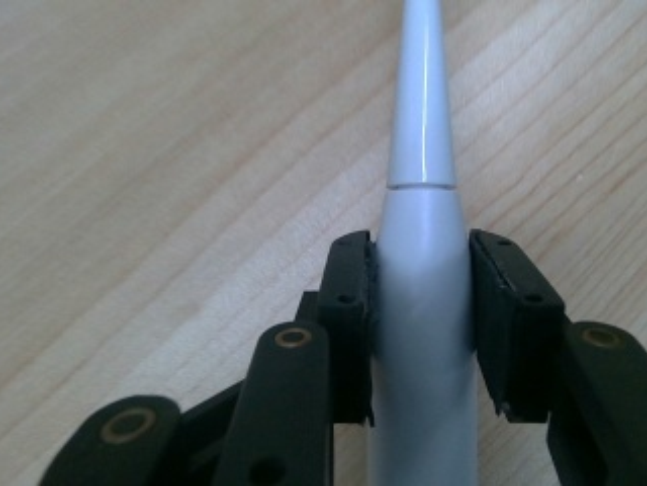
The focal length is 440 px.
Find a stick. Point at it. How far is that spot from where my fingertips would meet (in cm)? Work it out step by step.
Where the fingertips would meet: pixel (411, 272), depth ≈ 11.4 cm
Stick: pixel (421, 152), depth ≈ 8.9 cm
Ahead = object depth − fingertip depth = 8.9 − 11.4 = -2.5 cm
Right of the fingertips ≈ 0.0 cm
Down from the fingertips ≈ -2.6 cm
Total distance = √(ahead² + right² + down²) = √((-2.5)² + 0.0² + (-2.6)²) = 3.6 cm
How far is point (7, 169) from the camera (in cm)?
12.6
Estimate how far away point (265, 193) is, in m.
0.123
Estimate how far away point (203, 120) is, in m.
0.125
